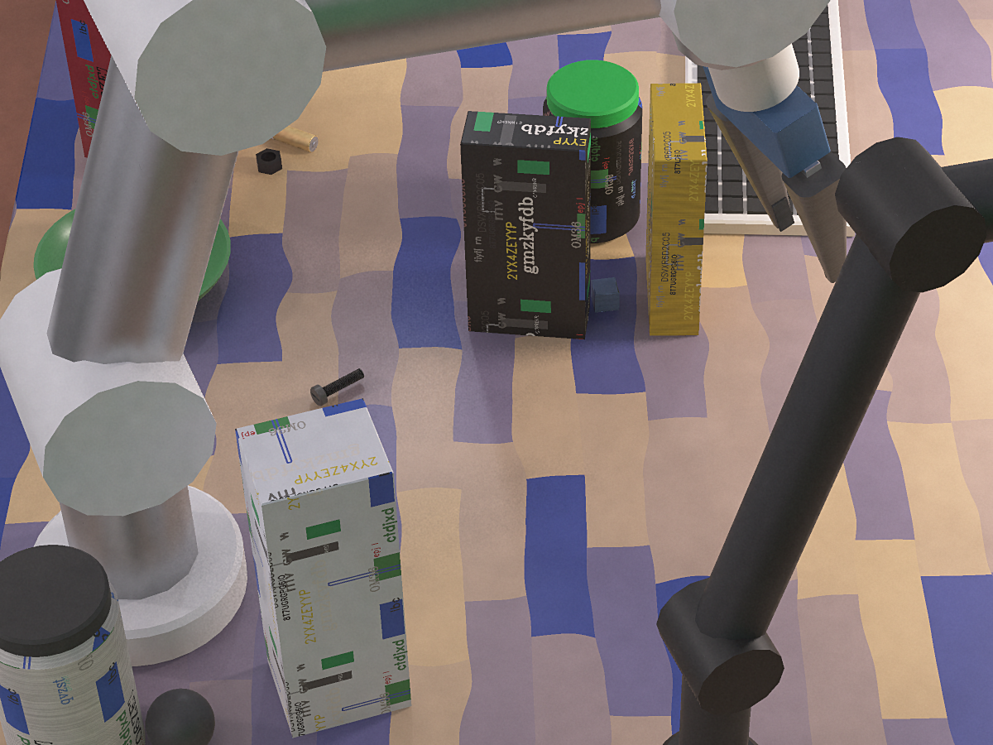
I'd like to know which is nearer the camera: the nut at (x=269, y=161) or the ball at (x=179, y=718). The ball
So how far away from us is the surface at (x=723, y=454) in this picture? 1.64 m
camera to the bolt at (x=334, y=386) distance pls 1.68 m
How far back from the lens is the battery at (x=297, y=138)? 1.89 m
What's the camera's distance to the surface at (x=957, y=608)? 1.53 m
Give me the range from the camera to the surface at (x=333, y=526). 1.35 m
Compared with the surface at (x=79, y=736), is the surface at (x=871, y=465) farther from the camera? Yes
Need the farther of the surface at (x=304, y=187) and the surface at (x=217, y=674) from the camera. The surface at (x=304, y=187)
